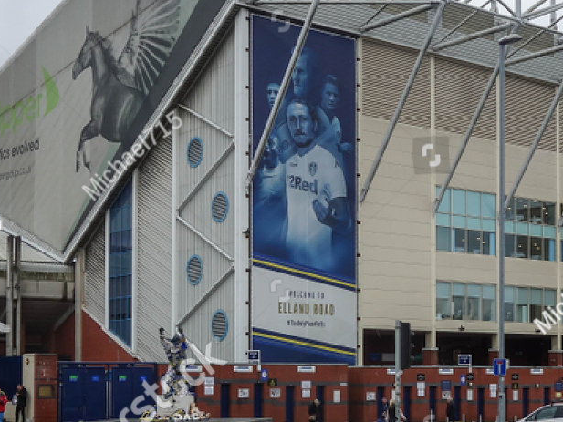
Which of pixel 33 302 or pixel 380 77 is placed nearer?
pixel 380 77

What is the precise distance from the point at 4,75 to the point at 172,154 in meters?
17.4

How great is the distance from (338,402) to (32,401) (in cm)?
1139

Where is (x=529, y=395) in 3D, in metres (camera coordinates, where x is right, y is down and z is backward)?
(9.86, 7.36, -47.36)

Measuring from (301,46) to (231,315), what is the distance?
1089 centimetres

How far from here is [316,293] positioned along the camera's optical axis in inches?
1963

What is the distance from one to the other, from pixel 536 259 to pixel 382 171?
11452mm

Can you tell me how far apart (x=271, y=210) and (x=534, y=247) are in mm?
17117

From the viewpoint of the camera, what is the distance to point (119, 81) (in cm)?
5498

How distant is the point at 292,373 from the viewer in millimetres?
44772

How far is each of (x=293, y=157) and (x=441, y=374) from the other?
10706mm

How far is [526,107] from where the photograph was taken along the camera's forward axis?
58732 millimetres

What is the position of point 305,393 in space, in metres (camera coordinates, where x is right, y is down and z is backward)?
(0.89, 6.76, -44.91)

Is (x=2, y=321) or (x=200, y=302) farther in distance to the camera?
(x=2, y=321)

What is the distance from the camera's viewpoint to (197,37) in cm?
4987

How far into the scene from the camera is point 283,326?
48355 millimetres

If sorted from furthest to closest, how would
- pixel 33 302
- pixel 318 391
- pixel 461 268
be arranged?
pixel 33 302
pixel 461 268
pixel 318 391

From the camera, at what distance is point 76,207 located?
2312 inches

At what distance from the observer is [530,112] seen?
58805 millimetres

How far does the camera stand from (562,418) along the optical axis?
111 feet

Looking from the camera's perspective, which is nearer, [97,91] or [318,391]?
[318,391]

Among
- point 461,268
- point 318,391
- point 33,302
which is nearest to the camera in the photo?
point 318,391

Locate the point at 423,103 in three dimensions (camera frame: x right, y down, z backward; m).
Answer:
(6.49, -4.93, -54.77)
